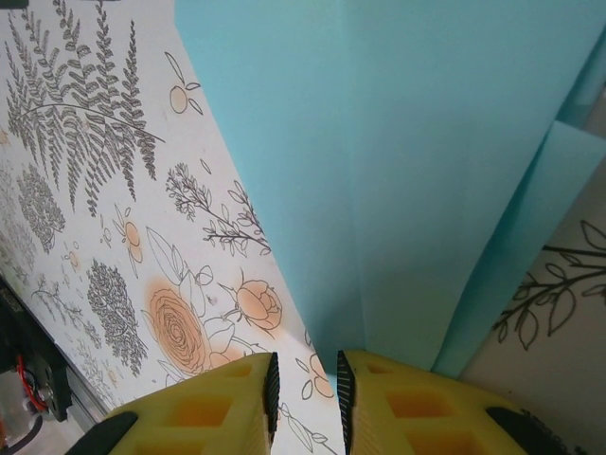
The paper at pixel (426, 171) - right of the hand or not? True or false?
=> true
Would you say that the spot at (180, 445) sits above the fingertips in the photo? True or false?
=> false
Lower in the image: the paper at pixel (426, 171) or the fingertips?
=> the fingertips
